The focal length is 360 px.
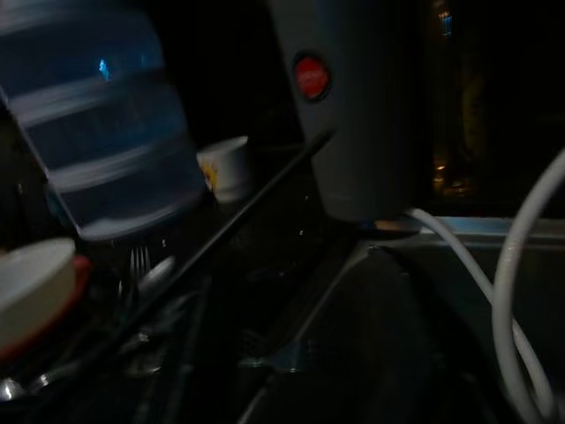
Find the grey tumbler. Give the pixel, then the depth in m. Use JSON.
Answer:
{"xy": [353, 107], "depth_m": 0.321}

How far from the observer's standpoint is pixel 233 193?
0.538 metres

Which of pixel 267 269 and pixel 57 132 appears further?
pixel 57 132

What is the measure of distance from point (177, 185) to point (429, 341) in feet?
1.759

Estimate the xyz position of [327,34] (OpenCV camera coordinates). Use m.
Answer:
(0.038, -0.143, 0.299)

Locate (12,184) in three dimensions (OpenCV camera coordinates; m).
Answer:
(-0.412, -0.027, 0.535)

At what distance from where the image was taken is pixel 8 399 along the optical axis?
0.252 meters

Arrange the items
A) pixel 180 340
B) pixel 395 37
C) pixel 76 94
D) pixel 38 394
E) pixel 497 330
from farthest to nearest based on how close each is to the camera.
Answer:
pixel 76 94, pixel 395 37, pixel 38 394, pixel 497 330, pixel 180 340

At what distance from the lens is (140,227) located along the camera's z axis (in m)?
0.524

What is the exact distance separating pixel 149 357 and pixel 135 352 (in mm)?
18

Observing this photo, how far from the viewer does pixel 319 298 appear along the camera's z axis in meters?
0.319

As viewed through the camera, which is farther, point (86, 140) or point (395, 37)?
point (86, 140)

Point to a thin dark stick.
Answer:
[220,238]

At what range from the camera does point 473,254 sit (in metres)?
0.336

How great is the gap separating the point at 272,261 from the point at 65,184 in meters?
0.360

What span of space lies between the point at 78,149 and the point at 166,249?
207 mm

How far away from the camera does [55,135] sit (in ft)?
1.591

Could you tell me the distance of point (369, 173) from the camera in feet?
1.144

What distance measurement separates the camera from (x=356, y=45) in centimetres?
29.9
